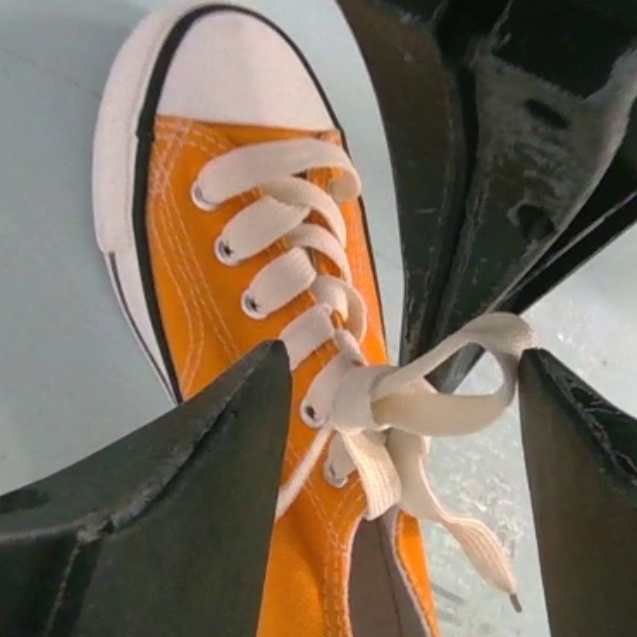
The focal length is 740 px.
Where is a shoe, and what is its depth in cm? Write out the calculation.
Position in the image: (229, 212)
Opposite edges: (209, 3), (438, 627)
Apparent span = √((438 - 209)² + (627 - 3)²) = 665 px
Real span ≈ 20.1 cm
Depth = focal length × real span / apparent span = 740 × 20.1 / 665 = 22.4 cm
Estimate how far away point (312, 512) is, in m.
0.203
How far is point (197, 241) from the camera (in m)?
0.208
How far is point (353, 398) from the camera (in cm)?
17.8
